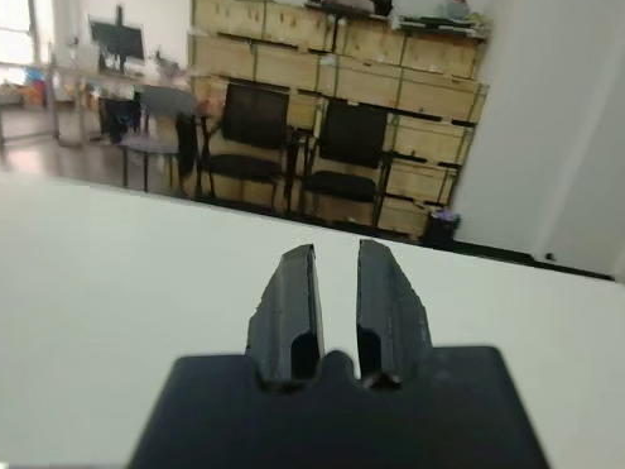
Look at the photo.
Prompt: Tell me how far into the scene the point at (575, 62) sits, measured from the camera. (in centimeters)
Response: About 234.5 cm

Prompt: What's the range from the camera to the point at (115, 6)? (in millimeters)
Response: About 3968 mm

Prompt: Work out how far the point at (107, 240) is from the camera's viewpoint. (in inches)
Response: About 19.9 in

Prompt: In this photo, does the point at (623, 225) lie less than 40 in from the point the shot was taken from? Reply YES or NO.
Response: NO

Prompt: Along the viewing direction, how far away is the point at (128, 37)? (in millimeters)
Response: About 3544 mm

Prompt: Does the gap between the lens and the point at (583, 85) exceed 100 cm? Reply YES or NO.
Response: YES

